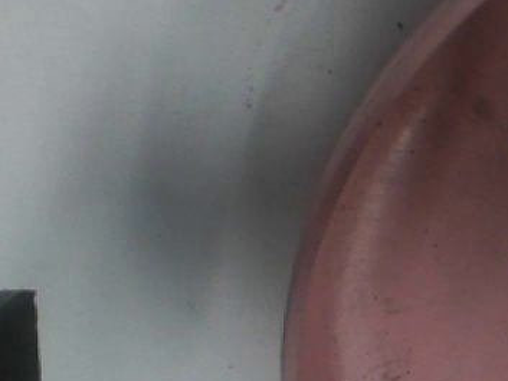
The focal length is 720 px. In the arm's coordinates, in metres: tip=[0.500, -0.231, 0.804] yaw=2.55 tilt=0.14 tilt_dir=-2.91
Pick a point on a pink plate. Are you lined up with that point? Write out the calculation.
Pink plate: pixel (504, 167)
Going straight down, the gripper lands at: (273, 272)
Gap right in the image ≈ 0.047 m
Gap up in the image ≈ 0.021 m
Image right, in the arm's axes = (cos(yaw), sin(yaw)) = (cos(2.55), sin(2.55)) = (-0.830, 0.558)
Image up, in the arm's axes = (-sin(yaw), cos(yaw)) = (-0.558, -0.830)
Move = gap right × image right + gap up × image up = 0.047 × (-0.830, 0.558) + 0.021 × (-0.558, -0.830) = (-0.051, 0.009) m
New position = tip + move = (0.500, -0.231) + (-0.051, 0.009) = (0.449, -0.222) m
Distance to move = √((-0.051)² + 0.009²) = 0.052 m
Lined up (within 0.02 m)? 0.052 ≥ 0.02, so no
